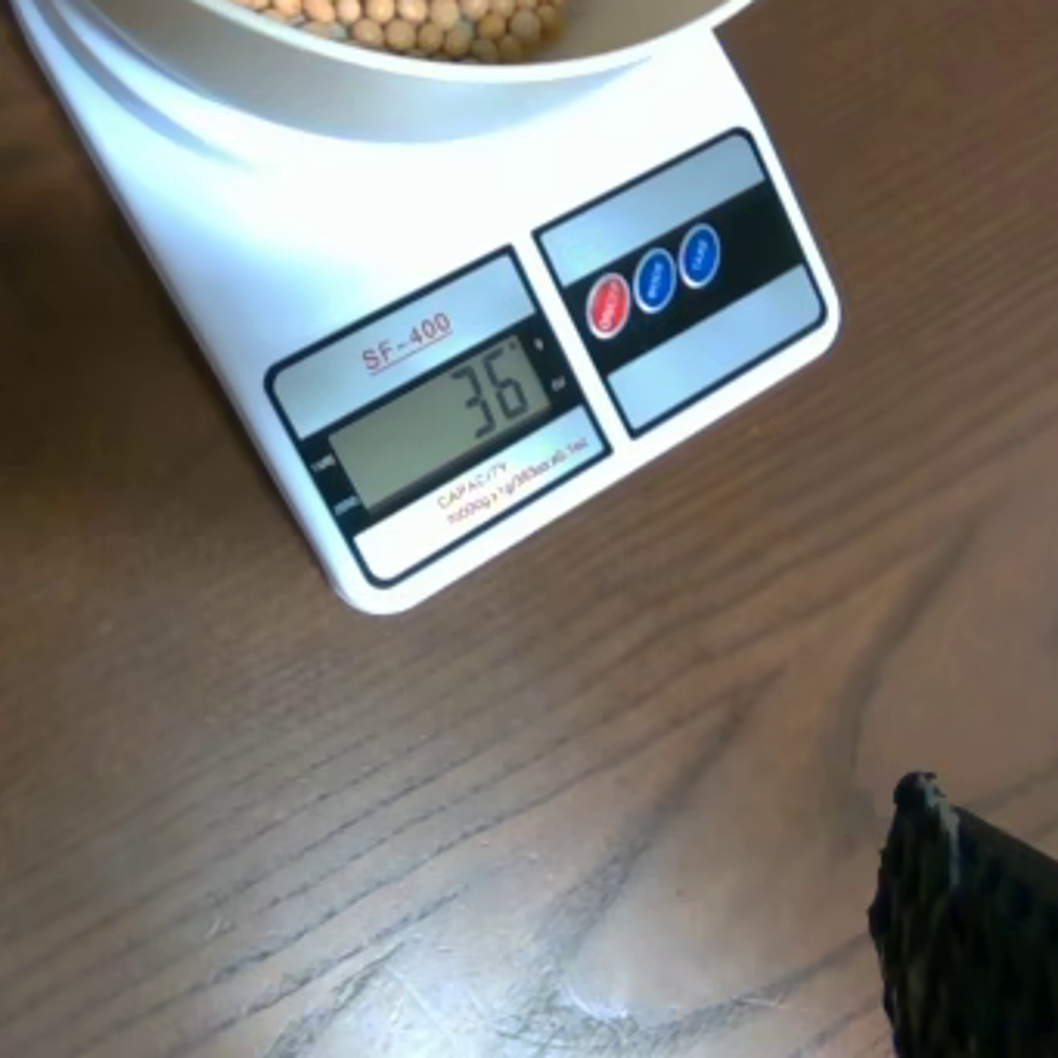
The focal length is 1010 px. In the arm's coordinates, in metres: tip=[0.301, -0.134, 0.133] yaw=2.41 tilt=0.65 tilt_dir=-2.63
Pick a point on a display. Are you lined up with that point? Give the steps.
Display: pixel (482, 401)
Spot straight below the gripper: (261, 737)
Gap right in the image ≈ 0.045 m
Gap up in the image ≈ 0.077 m
Image right, in the arm's axes = (cos(yaw), sin(yaw)) = (cos(2.41), sin(2.41)) = (-0.744, 0.668)
Image up, in the arm's axes = (-sin(yaw), cos(yaw)) = (-0.668, -0.744)
Move = gap right × image right + gap up × image up = 0.045 × (-0.744, 0.668) + 0.077 × (-0.668, -0.744) = (-0.085, -0.027) m
Goal = tip + move = (0.301, -0.134) + (-0.085, -0.027) = (0.216, -0.161) m
Length of the move = √((-0.085)² + (-0.027)²) = 0.089 m
Lined up (within 0.02 m)? 0.089 ≥ 0.02, so no
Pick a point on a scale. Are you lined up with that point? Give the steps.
Scale: pixel (488, 308)
Spot straight below the gripper: (261, 737)
Gap right in the image ≈ 0.046 m
Gap up in the image ≈ 0.097 m
Image right, in the arm's axes = (cos(yaw), sin(yaw)) = (cos(2.41), sin(2.41)) = (-0.744, 0.668)
Image up, in the arm's axes = (-sin(yaw), cos(yaw)) = (-0.668, -0.744)
Move = gap right × image right + gap up × image up = 0.046 × (-0.744, 0.668) + 0.097 × (-0.668, -0.744) = (-0.099, -0.041) m
Goal = tip + move = (0.301, -0.134) + (-0.099, -0.041) = (0.202, -0.175) m
Length of the move = √((-0.099)² + (-0.041)²) = 0.107 m
Lined up (within 0.02 m)? 0.107 ≥ 0.02, so no
